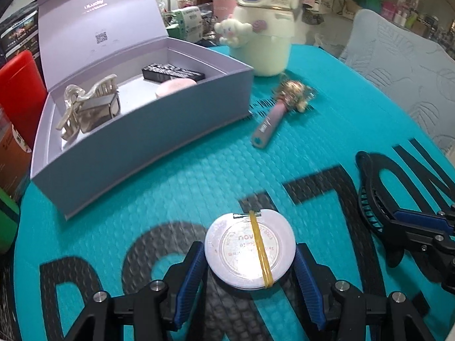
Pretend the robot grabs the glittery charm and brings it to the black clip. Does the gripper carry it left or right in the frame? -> right
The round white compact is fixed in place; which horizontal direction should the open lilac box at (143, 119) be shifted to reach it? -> right
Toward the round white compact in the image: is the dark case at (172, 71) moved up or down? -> down
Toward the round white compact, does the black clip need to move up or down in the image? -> down
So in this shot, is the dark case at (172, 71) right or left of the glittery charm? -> left
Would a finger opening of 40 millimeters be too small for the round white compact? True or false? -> True
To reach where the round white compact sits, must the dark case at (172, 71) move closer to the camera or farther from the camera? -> closer
